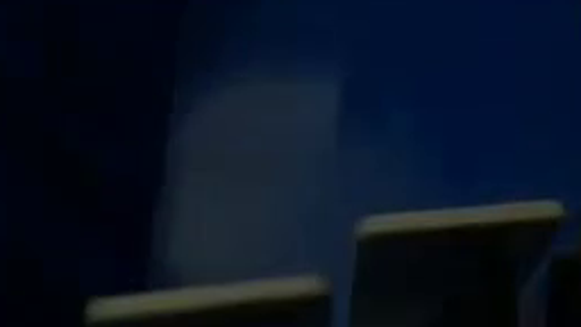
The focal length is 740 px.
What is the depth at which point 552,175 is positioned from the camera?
225 millimetres

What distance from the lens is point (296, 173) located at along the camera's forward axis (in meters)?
0.24

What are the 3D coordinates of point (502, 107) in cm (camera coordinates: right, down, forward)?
(7.0, -1.9, 23.6)

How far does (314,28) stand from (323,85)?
0.071 feet

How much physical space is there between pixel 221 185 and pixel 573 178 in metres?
0.11

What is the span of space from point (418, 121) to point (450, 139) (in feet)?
0.04

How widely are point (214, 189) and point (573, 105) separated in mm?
119

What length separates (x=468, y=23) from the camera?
24.9 cm

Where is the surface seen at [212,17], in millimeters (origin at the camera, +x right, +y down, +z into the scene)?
(-25, -50, 261)

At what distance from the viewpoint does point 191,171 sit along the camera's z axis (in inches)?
9.61

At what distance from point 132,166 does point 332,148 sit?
0.197 ft

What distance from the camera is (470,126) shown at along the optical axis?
9.31 inches

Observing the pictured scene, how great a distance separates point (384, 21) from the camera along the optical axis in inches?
10.00

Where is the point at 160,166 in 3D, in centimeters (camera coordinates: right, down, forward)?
(-3.9, 0.1, 24.2)

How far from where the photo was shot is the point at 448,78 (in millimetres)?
244

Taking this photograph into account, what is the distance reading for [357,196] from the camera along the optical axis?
0.23 meters

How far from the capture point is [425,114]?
0.788ft

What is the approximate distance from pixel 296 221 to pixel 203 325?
0.13m
